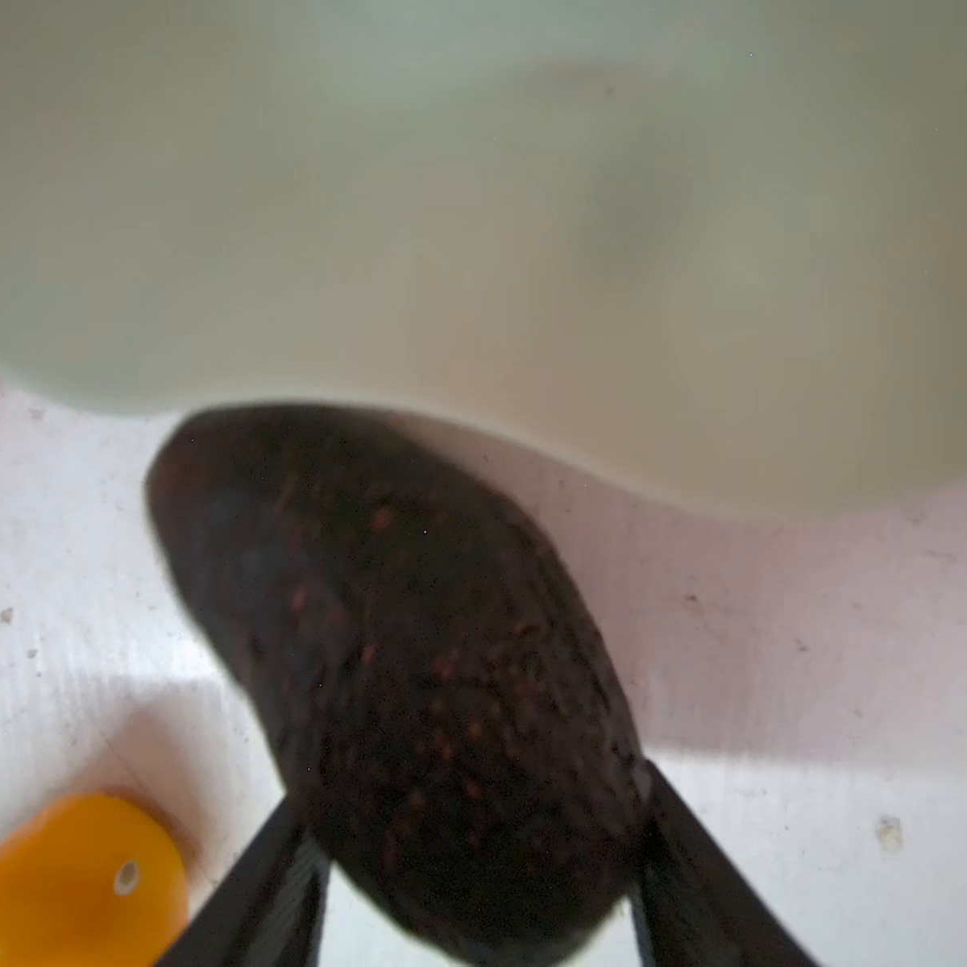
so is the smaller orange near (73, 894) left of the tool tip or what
yep
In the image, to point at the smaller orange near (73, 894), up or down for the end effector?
down
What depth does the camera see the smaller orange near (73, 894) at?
9.8 centimetres
